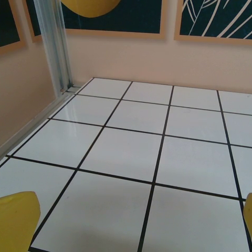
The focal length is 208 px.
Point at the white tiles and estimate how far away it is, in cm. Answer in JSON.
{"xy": [130, 152], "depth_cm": 29.6}
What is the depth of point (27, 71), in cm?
41.8
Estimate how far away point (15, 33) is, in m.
0.38
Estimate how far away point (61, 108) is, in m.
0.40
